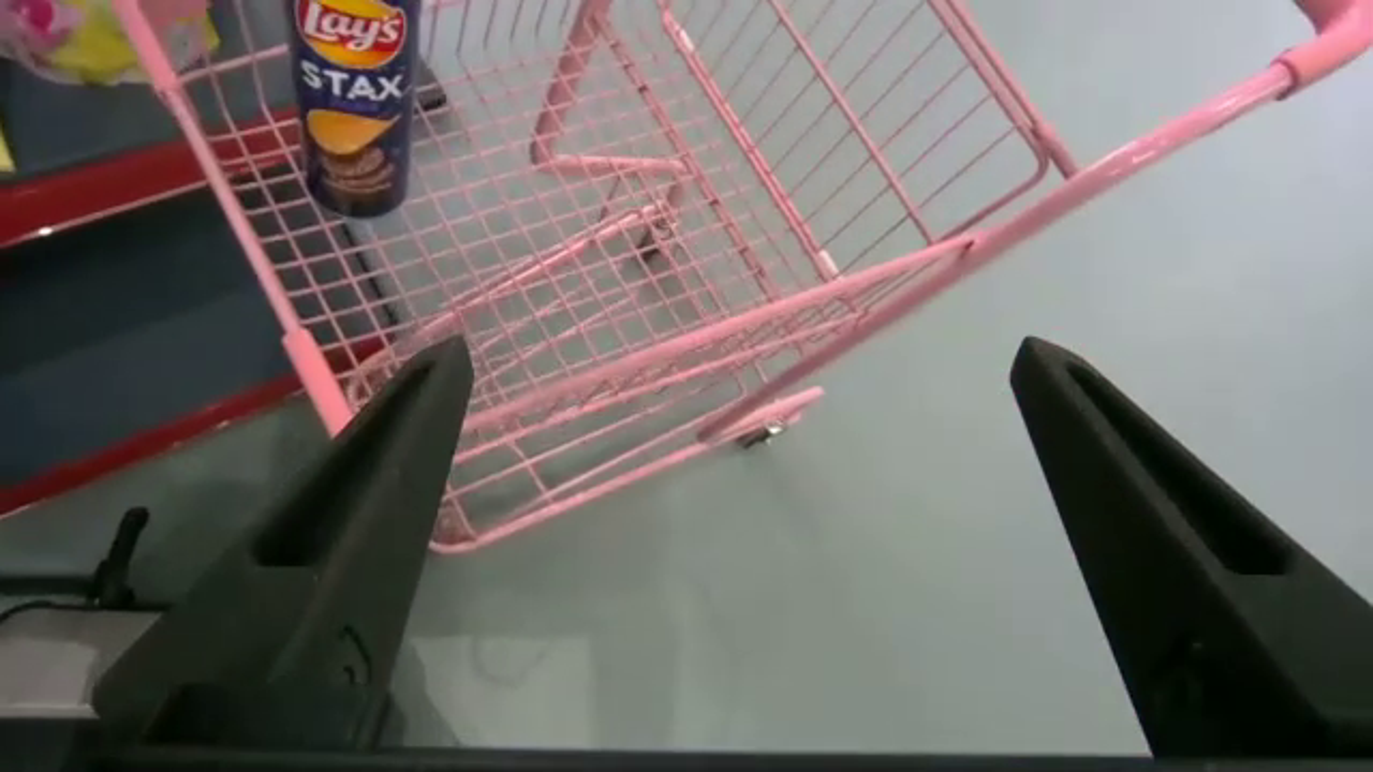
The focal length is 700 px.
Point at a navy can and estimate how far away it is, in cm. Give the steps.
Position in the image: (355, 35)
Opposite edges: (299, 108), (412, 108)
Size in the image = 412 - 299 = 113 px
Physical size ≈ 6.0 cm
Depth = focal length × physical size / size in the image = 700 × 6.0 / 113 = 37.2 cm
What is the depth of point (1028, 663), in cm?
112.0
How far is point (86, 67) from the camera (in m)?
0.538
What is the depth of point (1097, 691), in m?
1.119
